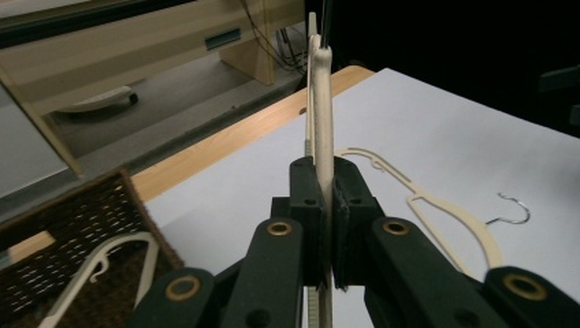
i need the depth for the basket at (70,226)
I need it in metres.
around 0.324 m
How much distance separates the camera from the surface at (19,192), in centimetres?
around 120.5 cm
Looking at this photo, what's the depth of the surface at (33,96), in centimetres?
around 112.9 cm
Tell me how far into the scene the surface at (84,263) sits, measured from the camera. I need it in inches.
around 14.0 in
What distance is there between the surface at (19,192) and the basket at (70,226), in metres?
around 1.235 m
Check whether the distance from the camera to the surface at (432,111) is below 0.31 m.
no
